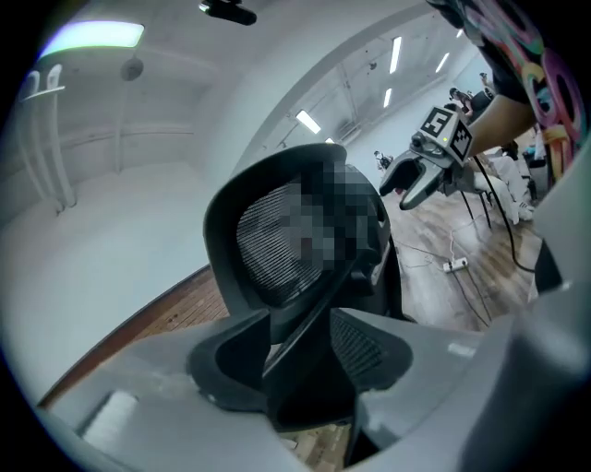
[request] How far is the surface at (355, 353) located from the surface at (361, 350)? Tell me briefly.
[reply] Close to 0.3 inches.
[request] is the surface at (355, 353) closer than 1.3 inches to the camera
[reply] no
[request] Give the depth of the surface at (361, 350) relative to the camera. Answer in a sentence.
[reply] It's about 2.8 inches away.
